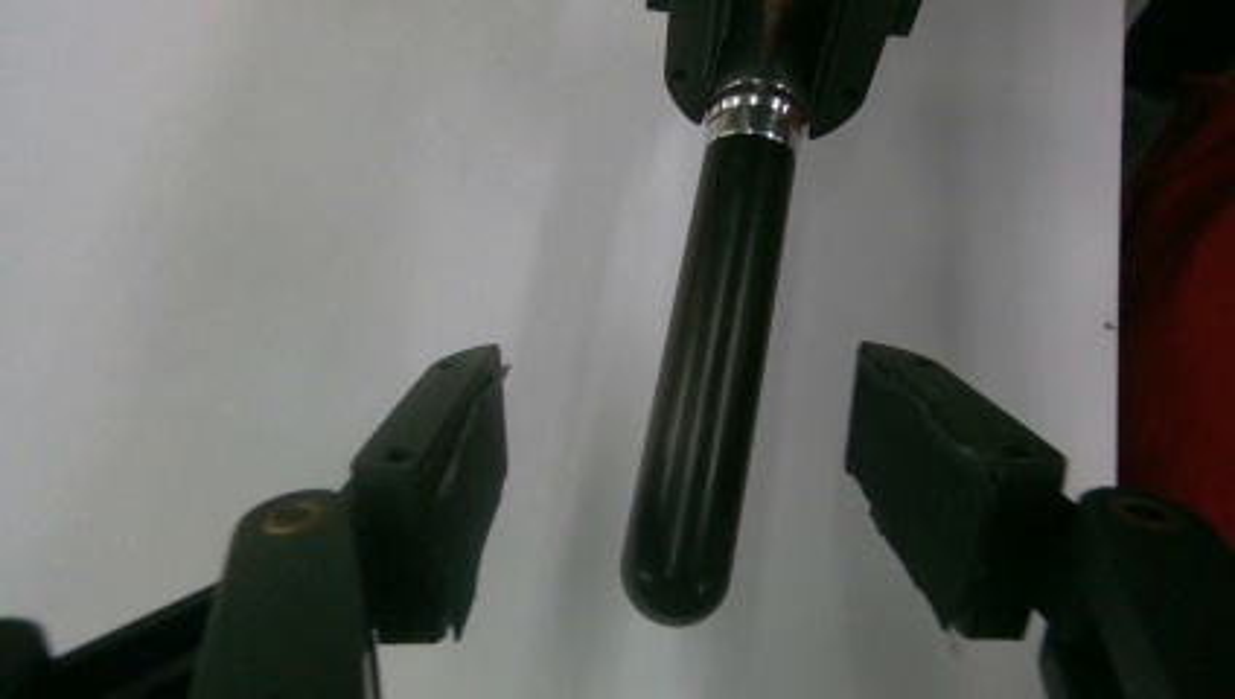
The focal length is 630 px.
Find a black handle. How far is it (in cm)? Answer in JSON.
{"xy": [700, 429], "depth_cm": 9.3}
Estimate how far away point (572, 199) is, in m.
0.175
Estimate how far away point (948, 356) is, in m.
0.164
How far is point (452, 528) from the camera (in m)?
0.073
